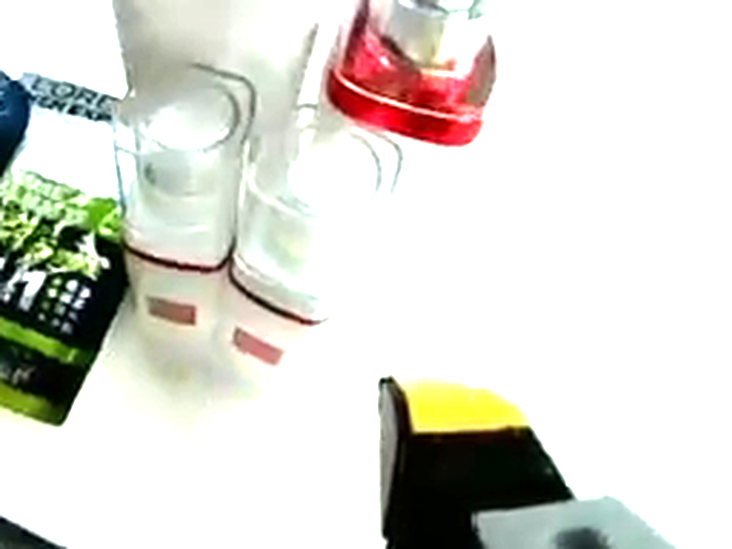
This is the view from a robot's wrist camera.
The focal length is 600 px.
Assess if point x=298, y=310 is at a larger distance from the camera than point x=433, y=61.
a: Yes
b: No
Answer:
a
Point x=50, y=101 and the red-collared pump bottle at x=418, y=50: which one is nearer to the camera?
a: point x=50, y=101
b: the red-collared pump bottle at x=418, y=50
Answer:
b
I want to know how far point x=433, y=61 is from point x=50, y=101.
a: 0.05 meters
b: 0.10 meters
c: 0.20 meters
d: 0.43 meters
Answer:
c
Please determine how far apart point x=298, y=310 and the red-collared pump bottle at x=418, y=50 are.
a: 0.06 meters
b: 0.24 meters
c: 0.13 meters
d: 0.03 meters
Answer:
a
